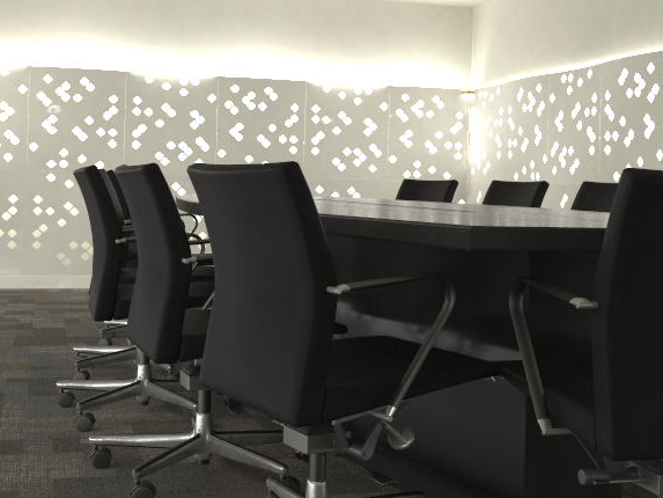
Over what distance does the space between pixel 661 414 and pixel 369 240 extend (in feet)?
3.65

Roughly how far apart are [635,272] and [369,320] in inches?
43.0

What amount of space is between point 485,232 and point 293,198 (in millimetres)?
325

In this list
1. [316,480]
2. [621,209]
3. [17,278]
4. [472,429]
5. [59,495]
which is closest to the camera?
[621,209]

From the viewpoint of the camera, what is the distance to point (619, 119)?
17.4ft

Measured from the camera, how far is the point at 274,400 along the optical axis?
1810mm

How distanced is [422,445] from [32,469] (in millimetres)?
963

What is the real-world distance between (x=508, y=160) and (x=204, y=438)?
4415 millimetres

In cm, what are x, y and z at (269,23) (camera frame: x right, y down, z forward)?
(-43, -153, 690)

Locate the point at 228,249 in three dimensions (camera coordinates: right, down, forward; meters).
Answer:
(-0.19, 0.00, 1.95)

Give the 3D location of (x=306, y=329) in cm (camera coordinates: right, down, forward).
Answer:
(-4, 14, 176)

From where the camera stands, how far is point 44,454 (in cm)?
271

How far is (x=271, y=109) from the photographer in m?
6.80

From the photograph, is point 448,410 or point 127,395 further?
point 127,395

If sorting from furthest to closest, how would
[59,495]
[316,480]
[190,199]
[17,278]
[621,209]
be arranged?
[17,278] → [190,199] → [59,495] → [316,480] → [621,209]

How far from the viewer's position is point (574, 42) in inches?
231

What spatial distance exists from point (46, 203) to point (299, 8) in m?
2.13

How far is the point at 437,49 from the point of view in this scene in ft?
23.8

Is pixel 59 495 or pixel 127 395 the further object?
pixel 127 395

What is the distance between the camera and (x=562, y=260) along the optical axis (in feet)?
6.83

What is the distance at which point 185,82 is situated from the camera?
6780 mm

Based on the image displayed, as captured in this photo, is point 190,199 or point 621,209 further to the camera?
point 190,199

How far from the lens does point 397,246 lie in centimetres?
248
